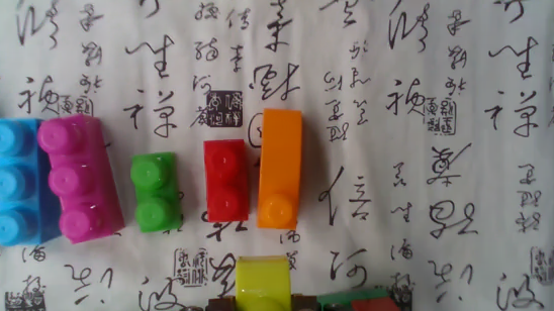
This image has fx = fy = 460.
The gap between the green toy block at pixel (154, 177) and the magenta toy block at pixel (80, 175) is 0.7 inches.
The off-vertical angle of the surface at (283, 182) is 77°.
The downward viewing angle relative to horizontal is 86°.
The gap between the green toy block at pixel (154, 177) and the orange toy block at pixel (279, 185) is 2.5 inches.
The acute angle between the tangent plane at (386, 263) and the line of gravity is 90°.
